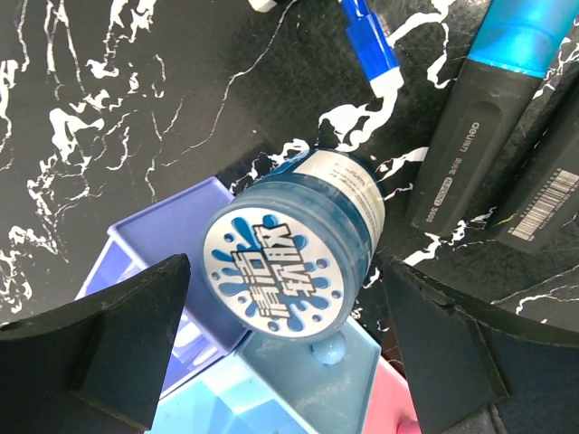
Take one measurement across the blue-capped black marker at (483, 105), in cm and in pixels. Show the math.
Actual size ≈ 2.6 cm
Opposite edges: (453, 89), (515, 123)
Size in pixels = √((515 − 453)² + (123 − 89)²) = 71 px
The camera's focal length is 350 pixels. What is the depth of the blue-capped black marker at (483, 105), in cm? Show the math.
Depth = focal length × actual size / size in pixels = 350 × 2.6 / 71 = 12.8 cm
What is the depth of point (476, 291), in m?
0.180
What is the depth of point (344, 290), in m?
0.123
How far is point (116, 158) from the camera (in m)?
0.236
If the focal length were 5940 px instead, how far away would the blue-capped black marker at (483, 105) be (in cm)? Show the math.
Depth = focal length × actual size / size in pixels = 5940 × 2.6 / 71 = 217.5 cm
